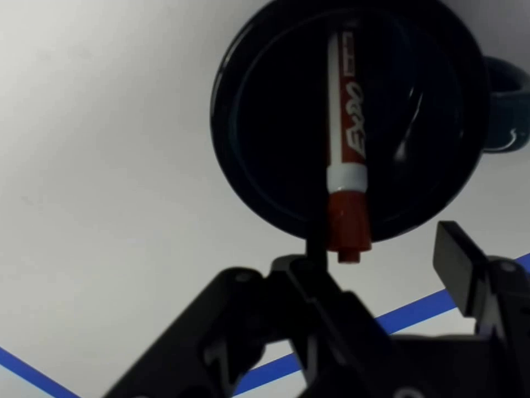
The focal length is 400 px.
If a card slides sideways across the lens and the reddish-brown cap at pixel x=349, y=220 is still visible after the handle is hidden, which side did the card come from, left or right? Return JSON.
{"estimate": "right"}
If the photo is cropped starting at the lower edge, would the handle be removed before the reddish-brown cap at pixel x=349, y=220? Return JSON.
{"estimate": "no"}
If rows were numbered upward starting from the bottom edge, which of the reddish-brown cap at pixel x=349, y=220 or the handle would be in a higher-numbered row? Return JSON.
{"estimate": "the handle"}
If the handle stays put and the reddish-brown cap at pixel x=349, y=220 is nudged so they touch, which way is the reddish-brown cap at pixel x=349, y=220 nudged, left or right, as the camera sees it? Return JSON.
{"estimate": "right"}
